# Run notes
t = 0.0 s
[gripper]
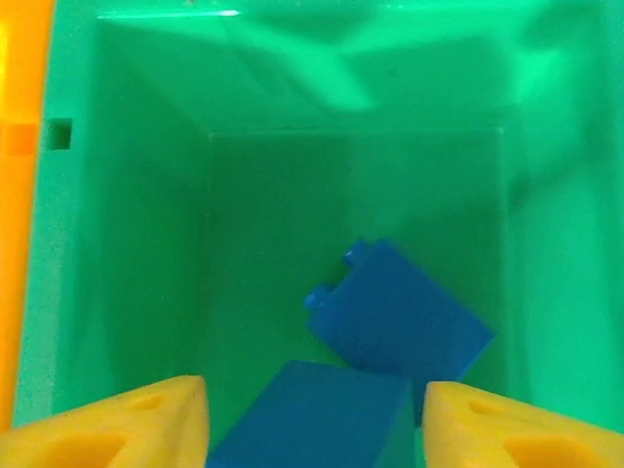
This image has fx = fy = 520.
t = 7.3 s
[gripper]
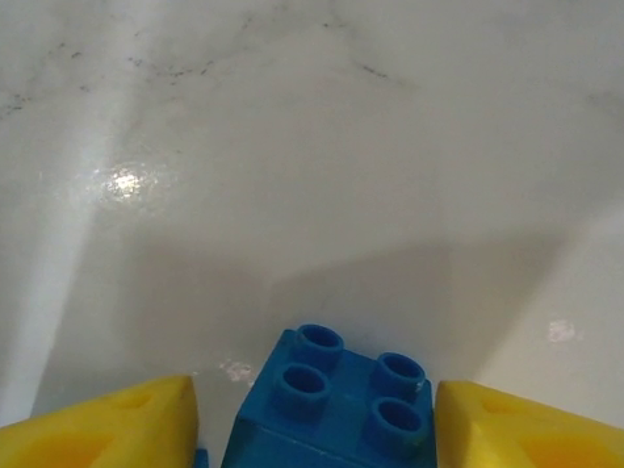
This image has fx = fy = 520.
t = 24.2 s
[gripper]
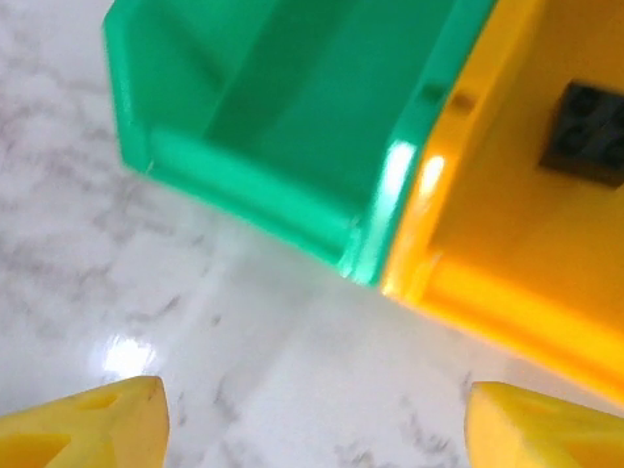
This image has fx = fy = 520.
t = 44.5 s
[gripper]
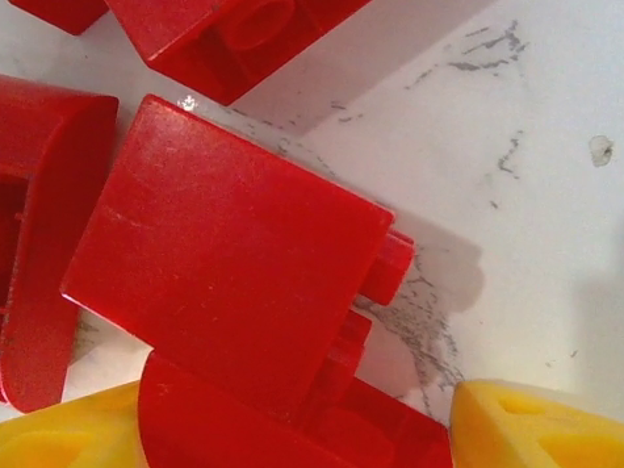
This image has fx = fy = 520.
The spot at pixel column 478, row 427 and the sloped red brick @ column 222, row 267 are 46 millimetres apart.
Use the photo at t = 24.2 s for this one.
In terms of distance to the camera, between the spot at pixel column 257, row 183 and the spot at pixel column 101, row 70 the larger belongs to the spot at pixel column 101, row 70.
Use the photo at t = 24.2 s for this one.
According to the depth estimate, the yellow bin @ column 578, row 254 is 202 millimetres from the camera.
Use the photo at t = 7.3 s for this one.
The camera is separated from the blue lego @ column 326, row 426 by 80 millimetres.
